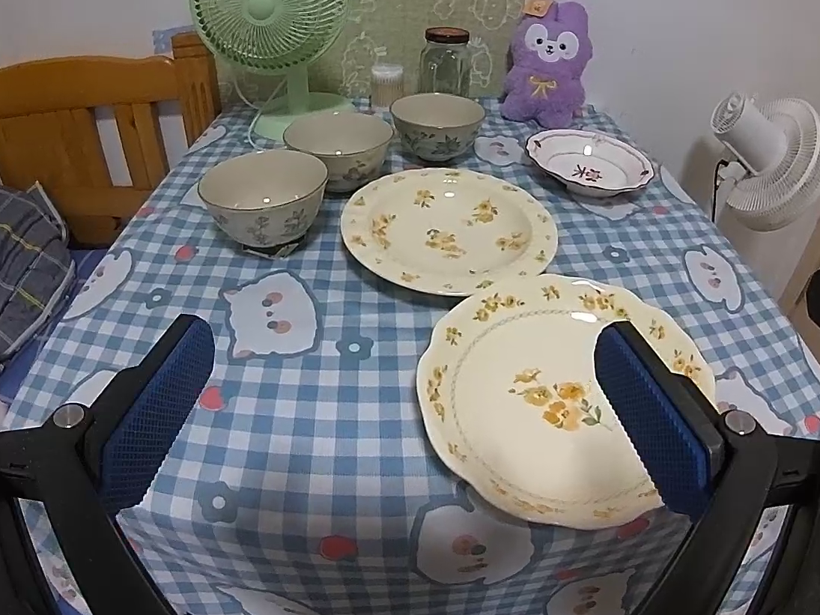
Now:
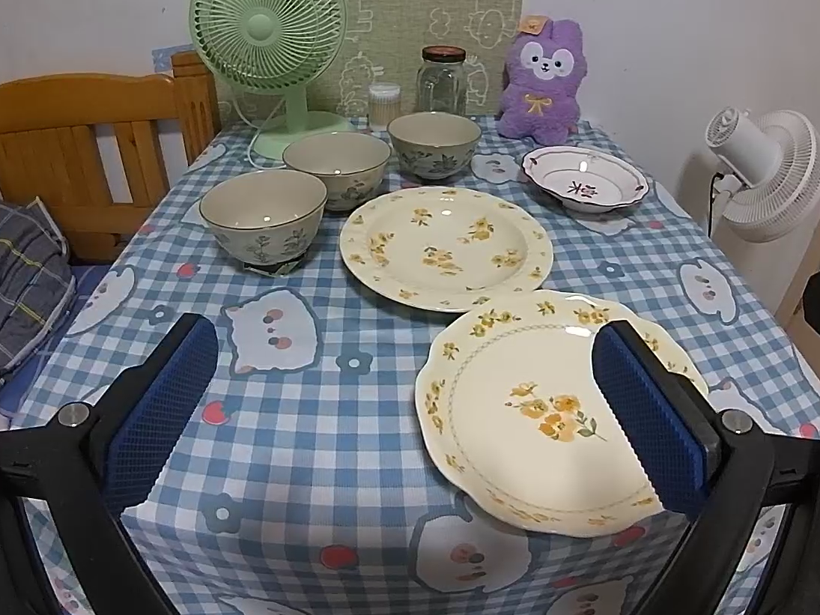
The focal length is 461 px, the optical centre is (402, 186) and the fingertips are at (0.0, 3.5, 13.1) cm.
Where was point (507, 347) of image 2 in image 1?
[511, 332]
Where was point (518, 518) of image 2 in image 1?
[521, 509]
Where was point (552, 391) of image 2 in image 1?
[556, 378]
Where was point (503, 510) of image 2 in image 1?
[506, 501]
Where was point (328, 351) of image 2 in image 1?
[328, 335]
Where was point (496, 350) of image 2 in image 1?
[499, 335]
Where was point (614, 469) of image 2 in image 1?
[619, 459]
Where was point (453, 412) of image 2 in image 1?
[455, 399]
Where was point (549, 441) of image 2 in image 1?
[553, 430]
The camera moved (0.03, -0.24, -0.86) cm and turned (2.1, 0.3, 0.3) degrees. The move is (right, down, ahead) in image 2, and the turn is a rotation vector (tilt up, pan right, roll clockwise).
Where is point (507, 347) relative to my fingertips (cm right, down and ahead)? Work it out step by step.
Match in image 1: (511, 332)
Lens distortion: small
Without the rotation = (511, 332) rotated by (-2.1, -0.3, -0.3) degrees = (511, 350)
Disparity in x = 511 - 507 = 4 px, too small to triangulate
Depth by eye ~ 34.0 cm
Right of the camera ~ 8.2 cm
Down from the camera ~ 12.6 cm
Offset = (right, down, depth) - fingertips = (8.2, 12.6, 34.0) - (0.0, 3.5, 13.1) = (8.2, 9.1, 20.9) cm
Would closing now pinch that exact spot? no
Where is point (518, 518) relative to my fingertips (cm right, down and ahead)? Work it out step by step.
Match in image 1: (521, 509)
Lens distortion: too large to triangulate
Depth by eye ~ 19.6 cm
Right of the camera ~ 6.3 cm
Down from the camera ~ 18.0 cm
Offset = (right, down, depth) - fingertips = (6.3, 18.0, 19.6) - (0.0, 3.5, 13.1) = (6.3, 14.5, 6.5) cm
Would closing now pinch that exact spot? no
